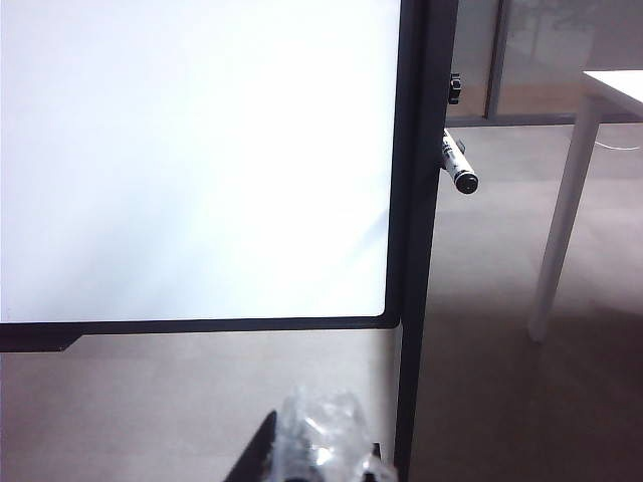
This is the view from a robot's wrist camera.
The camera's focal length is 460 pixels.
depth at the white table leg seen at (563, 222) (millimeters): 1191
depth at the marker pen seen at (459, 164) (millimeters): 336
depth at pixel (213, 337) (millimeters): 1479
depth at pixel (93, 310) (millimeters): 456
